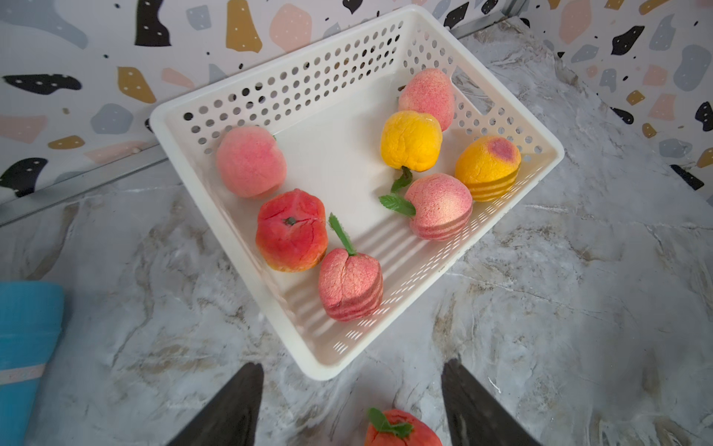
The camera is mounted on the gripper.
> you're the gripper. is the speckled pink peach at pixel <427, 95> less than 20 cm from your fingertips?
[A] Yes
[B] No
B
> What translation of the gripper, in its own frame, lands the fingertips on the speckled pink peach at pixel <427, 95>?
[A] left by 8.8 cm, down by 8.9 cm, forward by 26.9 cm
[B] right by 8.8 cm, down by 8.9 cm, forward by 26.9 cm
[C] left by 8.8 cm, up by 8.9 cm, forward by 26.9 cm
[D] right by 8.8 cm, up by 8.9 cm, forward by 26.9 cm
D
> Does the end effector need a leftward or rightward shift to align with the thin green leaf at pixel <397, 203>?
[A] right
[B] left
A
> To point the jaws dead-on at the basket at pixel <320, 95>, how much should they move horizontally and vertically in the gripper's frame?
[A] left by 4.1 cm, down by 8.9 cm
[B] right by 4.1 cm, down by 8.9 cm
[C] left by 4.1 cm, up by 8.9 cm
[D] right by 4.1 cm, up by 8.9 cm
C
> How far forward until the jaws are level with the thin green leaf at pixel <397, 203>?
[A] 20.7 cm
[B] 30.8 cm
A
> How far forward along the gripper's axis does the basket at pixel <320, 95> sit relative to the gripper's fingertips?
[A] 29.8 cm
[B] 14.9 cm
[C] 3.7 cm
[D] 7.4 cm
A
